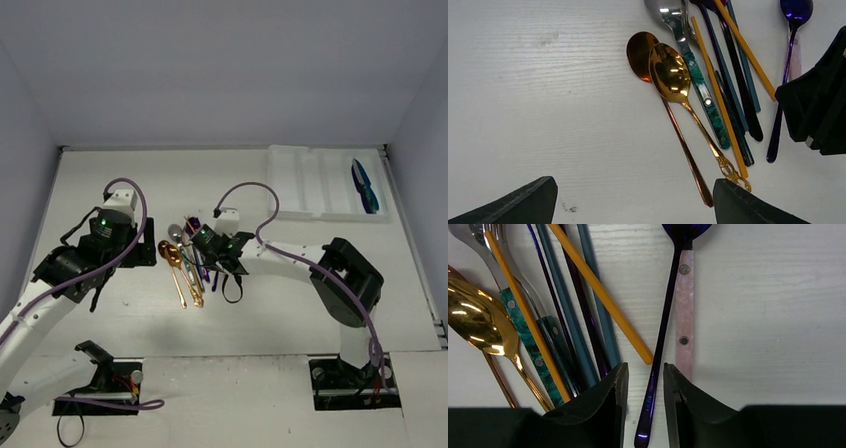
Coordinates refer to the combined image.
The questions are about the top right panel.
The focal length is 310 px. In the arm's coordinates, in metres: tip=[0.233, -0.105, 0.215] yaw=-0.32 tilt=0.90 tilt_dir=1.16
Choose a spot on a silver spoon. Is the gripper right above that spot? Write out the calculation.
Silver spoon: pixel (665, 3)
Where the gripper would land: (620, 165)
Offset right in the picture ≈ 0.046 m
Offset up in the picture ≈ 0.178 m
Picture right, in the arm's axes = (cos(yaw), sin(yaw)) = (cos(-0.32), sin(-0.32)) = (0.949, -0.315)
Picture up, in the arm's axes = (-sin(yaw), cos(yaw)) = (0.315, 0.949)
Move = offset right * picture right + offset up * picture up = 0.046 * (0.949, -0.315) + 0.178 * (0.315, 0.949) = (0.100, 0.154) m
Goal = tip + move = (0.233, -0.105) + (0.100, 0.154) = (0.333, 0.049) m
Length of the move = sqrt(0.100^2 + 0.154^2) = 0.184 m
Lined up (within 0.02 m)? 0.184 >= 0.02, so no
